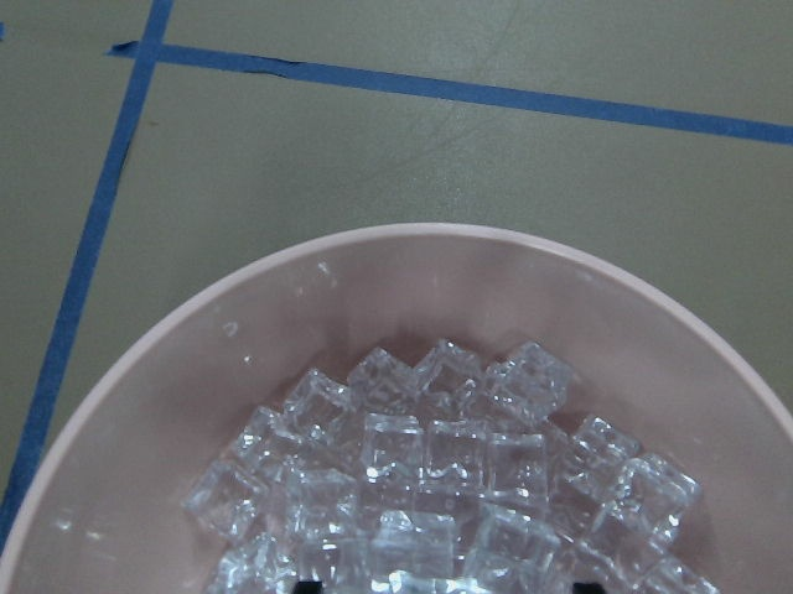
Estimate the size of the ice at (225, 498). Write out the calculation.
Actual span ≈ 2.3 cm
Endpoints: (198, 480), (255, 518)
Apparent span = √((255 - 198)² + (518 - 480)²) = 69 px
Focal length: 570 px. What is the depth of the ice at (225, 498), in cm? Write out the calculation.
Depth = focal length · actual span / apparent span = 570 · 2.3 / 69 = 19.0 cm
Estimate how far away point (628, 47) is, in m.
0.280
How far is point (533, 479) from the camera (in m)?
0.188
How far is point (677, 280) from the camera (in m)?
0.251
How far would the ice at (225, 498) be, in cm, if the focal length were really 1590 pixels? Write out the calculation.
Depth = focal length · actual span / apparent span = 1590 · 2.3 / 69 = 53.0 cm
